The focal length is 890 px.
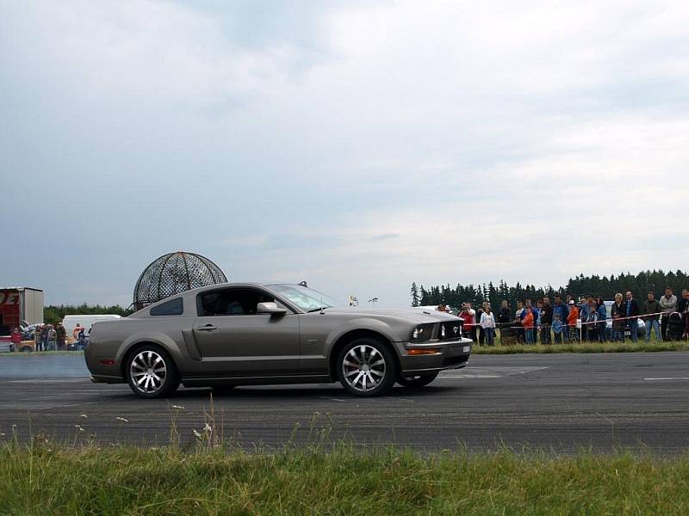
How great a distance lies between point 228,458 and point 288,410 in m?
4.64

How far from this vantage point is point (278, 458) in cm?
590

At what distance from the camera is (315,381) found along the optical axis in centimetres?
1174

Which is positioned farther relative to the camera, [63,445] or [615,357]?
[615,357]

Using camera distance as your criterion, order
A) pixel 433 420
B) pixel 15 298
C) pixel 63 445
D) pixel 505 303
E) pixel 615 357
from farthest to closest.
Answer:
pixel 15 298 → pixel 505 303 → pixel 615 357 → pixel 433 420 → pixel 63 445

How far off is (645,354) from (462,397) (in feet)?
33.7

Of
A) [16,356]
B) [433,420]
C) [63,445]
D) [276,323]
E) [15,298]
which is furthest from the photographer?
[15,298]

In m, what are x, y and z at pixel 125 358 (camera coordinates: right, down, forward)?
(-3.09, 1.41, 12.60)

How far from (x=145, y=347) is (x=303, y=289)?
2357mm

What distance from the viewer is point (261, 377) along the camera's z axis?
11.9 m

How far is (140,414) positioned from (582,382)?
6325 millimetres

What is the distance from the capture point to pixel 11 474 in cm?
601

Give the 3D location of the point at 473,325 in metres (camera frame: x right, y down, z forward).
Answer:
(4.28, 2.25, 29.75)

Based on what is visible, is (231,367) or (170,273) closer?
(231,367)

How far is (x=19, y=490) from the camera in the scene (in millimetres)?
5598

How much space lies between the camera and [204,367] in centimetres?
1212

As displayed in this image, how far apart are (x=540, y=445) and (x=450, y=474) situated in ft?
6.32

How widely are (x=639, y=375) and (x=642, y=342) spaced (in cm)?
933

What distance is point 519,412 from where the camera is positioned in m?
9.48

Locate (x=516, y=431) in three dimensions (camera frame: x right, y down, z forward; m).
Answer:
(1.56, 1.57, 8.11)

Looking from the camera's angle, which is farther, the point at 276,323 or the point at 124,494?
the point at 276,323

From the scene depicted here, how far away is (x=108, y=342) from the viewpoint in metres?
12.6

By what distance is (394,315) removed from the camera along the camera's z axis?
11.5 metres
